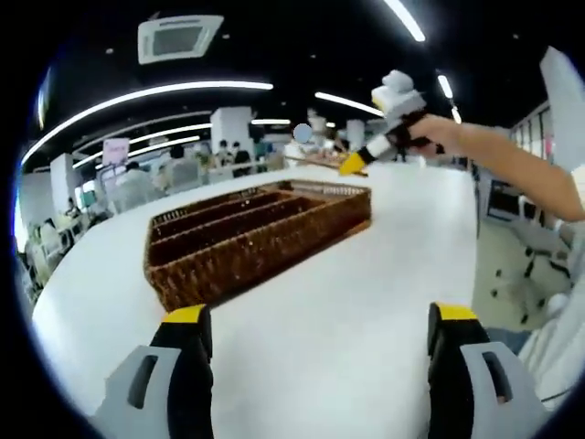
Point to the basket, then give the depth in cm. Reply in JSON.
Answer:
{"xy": [256, 238], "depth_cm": 18.6}

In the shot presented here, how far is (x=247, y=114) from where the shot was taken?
146.86 inches

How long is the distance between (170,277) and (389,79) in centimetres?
35.2

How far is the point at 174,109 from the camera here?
2978 mm

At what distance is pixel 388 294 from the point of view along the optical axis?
157 millimetres

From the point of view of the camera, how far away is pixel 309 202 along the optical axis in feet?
1.037

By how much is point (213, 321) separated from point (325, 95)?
477.6 cm

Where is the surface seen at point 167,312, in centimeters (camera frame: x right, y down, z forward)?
(-14.1, 8.5, 13.7)

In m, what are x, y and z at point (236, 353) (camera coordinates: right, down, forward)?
(-0.053, 0.090, 0.108)

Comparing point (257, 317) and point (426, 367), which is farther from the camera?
point (257, 317)

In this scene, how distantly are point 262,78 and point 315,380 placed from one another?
412.6cm

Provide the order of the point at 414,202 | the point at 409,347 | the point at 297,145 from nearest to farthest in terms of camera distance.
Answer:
the point at 409,347 < the point at 414,202 < the point at 297,145

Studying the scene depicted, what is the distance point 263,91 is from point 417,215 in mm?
4434

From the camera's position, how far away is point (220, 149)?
3.462 metres

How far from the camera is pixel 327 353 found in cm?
10.9

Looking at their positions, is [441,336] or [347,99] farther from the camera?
[347,99]

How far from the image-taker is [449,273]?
6.54 inches

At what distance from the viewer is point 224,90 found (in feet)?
9.800
